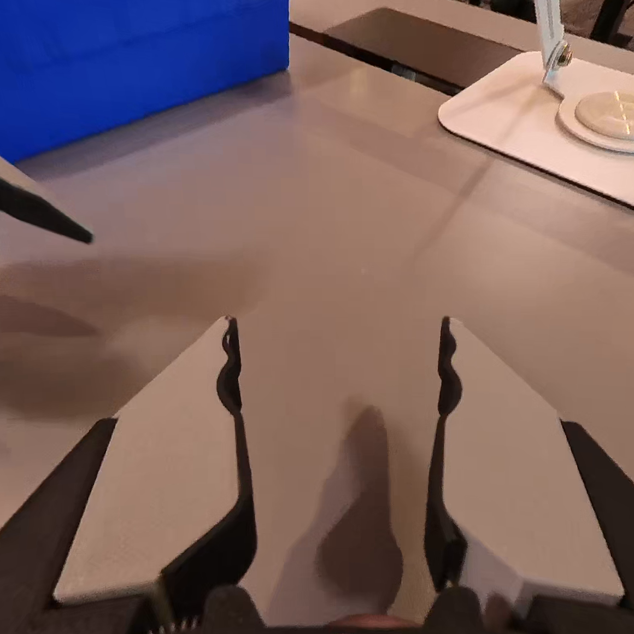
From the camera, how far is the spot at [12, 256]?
about 0.275 m
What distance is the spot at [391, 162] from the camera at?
about 0.319 m
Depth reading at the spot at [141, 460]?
about 0.081 m
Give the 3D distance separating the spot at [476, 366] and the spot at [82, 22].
about 0.336 m
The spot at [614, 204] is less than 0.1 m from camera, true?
no
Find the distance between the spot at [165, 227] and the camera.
about 0.285 m
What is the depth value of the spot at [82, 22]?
about 0.307 m
